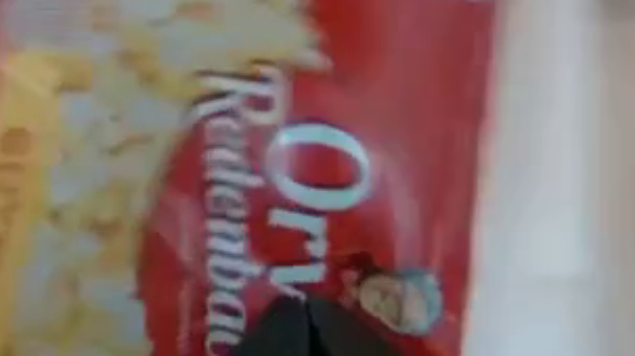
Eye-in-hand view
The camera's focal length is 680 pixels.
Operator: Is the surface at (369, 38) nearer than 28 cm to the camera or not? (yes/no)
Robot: yes
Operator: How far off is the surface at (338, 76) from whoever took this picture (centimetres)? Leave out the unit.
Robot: 12.4
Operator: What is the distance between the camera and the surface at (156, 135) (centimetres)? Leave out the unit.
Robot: 11.5
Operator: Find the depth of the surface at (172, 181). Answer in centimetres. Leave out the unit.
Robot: 11.2
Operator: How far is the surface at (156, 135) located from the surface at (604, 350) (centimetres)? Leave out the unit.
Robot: 8.4
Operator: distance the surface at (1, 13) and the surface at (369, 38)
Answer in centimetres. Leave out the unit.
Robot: 6.8
